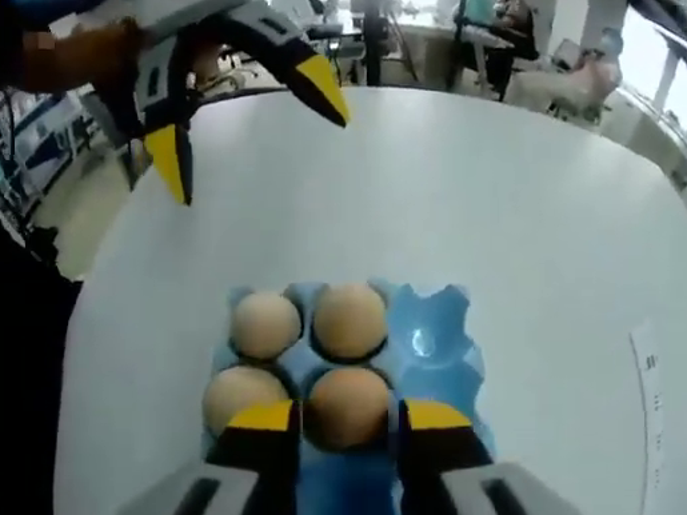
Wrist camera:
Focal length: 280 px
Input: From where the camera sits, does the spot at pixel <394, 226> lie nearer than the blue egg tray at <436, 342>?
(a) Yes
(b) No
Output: (b)
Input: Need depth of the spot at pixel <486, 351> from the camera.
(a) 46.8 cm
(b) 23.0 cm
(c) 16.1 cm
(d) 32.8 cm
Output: (c)
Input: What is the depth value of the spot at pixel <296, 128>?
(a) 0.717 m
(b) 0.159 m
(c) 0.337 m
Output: (c)
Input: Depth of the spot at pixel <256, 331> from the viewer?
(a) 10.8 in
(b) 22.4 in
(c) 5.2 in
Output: (c)
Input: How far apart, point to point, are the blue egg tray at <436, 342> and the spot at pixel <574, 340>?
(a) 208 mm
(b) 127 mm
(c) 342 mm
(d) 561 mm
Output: (b)
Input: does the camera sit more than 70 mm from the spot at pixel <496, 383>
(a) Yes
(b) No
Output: (a)
